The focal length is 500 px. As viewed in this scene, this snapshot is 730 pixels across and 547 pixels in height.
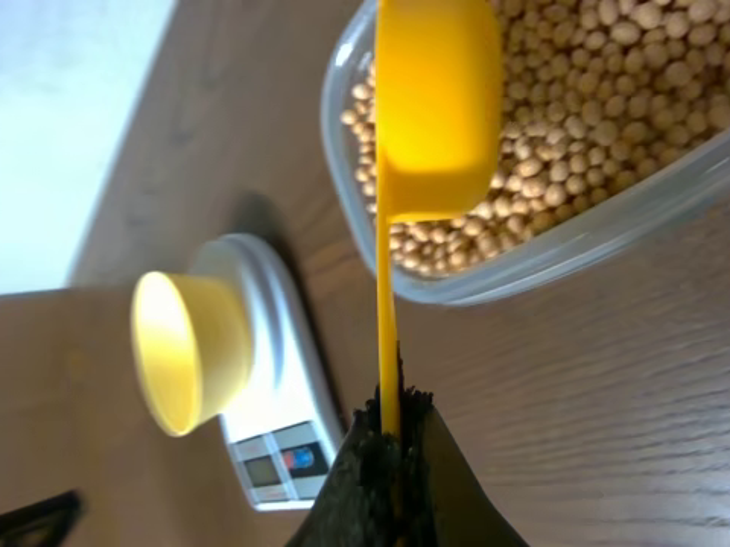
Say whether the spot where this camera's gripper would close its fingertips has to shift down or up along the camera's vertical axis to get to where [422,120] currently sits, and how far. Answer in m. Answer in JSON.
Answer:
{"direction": "up", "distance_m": 0.070}

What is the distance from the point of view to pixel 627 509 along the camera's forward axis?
0.661ft

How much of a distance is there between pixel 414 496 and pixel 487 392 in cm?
19.4

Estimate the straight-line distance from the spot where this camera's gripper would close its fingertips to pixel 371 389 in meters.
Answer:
0.228

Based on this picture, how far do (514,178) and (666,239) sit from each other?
0.069 m

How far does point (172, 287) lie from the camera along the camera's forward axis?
334 millimetres

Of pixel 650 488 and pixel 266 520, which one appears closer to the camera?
pixel 650 488

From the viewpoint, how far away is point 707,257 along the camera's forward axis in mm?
171

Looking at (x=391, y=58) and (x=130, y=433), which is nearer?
(x=391, y=58)

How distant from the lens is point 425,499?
6.4 cm

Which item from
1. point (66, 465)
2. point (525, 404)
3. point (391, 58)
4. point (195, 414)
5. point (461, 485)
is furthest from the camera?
point (66, 465)

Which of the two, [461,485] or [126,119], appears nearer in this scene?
[461,485]

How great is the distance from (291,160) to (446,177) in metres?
0.264

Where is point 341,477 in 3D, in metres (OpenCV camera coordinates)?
(-0.003, 0.031, 0.074)

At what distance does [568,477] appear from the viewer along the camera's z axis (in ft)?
0.724

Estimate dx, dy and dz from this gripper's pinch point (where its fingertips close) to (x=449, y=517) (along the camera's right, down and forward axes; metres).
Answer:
(0.007, -0.005, -0.036)

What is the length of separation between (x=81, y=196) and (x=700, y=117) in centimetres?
81.5

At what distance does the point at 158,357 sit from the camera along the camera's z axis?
16.07 inches

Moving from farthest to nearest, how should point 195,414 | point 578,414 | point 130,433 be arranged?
point 130,433, point 195,414, point 578,414

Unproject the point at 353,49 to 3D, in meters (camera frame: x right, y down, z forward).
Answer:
(-0.004, -0.088, 0.193)

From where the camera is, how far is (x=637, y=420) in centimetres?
19.5

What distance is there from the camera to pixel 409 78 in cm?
11.3

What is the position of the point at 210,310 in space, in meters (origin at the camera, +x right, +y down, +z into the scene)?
(-0.104, 0.025, 0.338)

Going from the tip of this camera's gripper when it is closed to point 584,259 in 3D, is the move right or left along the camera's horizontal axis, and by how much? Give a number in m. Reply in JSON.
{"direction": "right", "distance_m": 0.060}

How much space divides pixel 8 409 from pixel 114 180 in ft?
1.773

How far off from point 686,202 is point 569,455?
14.4 cm

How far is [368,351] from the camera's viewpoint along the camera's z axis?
1.045ft
